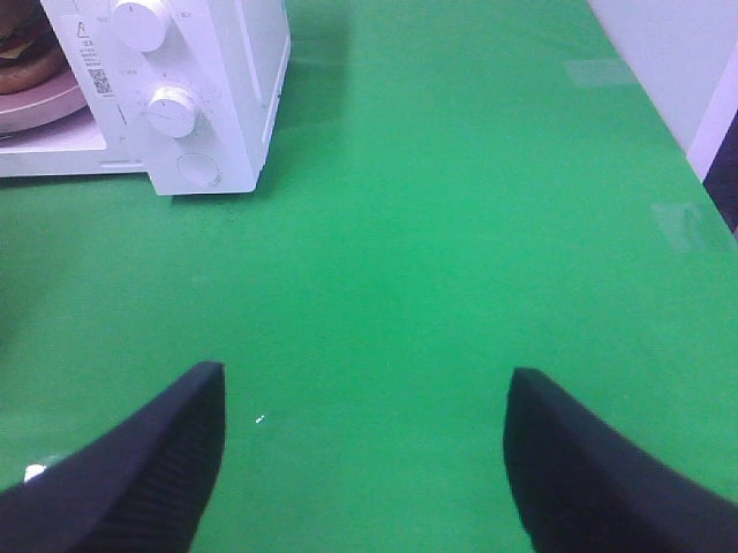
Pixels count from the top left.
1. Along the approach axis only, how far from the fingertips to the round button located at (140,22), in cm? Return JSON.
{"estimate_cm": 32.5}
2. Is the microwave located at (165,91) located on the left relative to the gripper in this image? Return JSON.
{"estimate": true}
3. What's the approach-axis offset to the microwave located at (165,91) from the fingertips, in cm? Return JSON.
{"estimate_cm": 35.9}
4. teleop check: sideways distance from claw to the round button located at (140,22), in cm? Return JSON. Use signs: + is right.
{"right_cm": -14.8}
